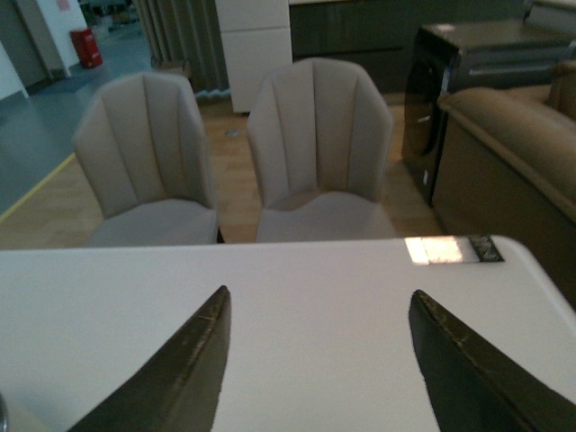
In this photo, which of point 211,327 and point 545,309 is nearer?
point 211,327

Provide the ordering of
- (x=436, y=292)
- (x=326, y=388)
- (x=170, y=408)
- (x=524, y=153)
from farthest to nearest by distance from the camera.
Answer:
(x=524, y=153)
(x=436, y=292)
(x=326, y=388)
(x=170, y=408)

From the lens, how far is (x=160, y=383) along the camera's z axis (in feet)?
0.213

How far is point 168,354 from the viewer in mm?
72

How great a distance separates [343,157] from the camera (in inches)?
49.16

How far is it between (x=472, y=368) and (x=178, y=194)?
1398mm

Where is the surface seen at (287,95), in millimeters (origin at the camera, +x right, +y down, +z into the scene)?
(-2, -397, 1140)

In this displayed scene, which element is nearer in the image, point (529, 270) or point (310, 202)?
point (529, 270)

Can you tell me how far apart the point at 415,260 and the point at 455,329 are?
622 millimetres

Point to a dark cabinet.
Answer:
(468, 81)

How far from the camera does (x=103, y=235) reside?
4.199ft

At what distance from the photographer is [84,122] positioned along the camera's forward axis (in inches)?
46.66

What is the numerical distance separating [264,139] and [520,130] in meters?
0.853

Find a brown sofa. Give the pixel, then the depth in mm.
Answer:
(513, 145), 1185 mm

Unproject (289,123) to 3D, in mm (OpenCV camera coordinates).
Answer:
(4, -317, 1176)

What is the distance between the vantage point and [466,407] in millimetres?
72

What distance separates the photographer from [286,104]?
1.149 metres

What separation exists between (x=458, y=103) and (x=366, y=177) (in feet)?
2.077

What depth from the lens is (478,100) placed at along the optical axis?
142.6 cm
